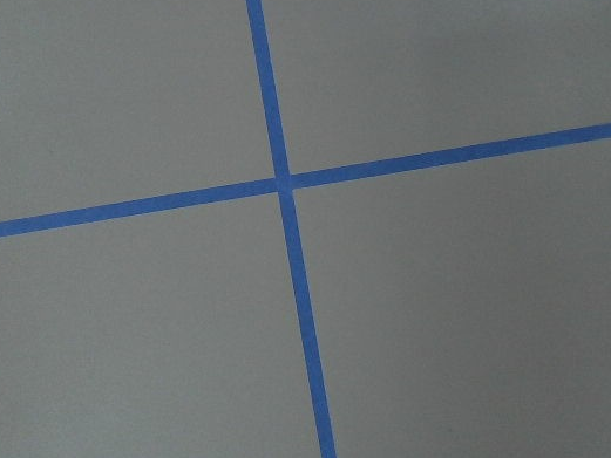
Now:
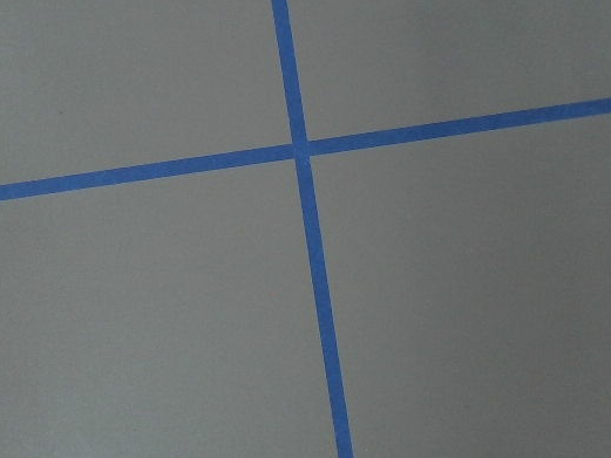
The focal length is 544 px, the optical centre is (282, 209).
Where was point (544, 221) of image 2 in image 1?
[521, 248]
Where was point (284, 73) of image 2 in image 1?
[266, 109]
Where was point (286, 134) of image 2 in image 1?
[269, 168]
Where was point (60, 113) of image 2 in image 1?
[50, 152]
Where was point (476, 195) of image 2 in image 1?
[455, 223]
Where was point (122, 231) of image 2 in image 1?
[112, 265]
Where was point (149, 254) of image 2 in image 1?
[138, 287]
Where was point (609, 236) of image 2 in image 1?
[585, 261]
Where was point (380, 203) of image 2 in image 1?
[361, 233]
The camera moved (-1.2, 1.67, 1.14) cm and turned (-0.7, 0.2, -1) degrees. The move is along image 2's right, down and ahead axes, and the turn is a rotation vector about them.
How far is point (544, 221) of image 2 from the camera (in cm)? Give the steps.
Match in image 1: (521, 248)
Lens distortion: small
With the camera's turn undone = (521, 248) rotated by (0.7, -0.2, 1) degrees = (518, 245)
Shift in x = 518 - 544 = -26 px
Pixels from centre = 518 - 282 = 236 px
Depth = (focal length × move right - pixels from centre × move ahead) / shift = (544 × (-1.2) - 236 × 1.14) / (-26) = (-652.8 - 269.04) / (-26) = -921.84 / (-26) = 35.5 cm
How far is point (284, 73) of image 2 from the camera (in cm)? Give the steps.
Match in image 1: (266, 109)
Lens distortion: small
With the camera's turn undone = (266, 109) rotated by (0.7, -0.2, 1) degrees = (266, 102)
Shift in y = 102 - 73 = 29 px
Pixels from centre = 102 - 209 = -107 px
Depth = (focal length × move down - pixels from centre × move ahead) / shift = (544 × 1.67 - (-107) × 1.14) / 29 = (908.48 - (-121.98)) / 29 = 1030.46 / 29 = 35.5 cm
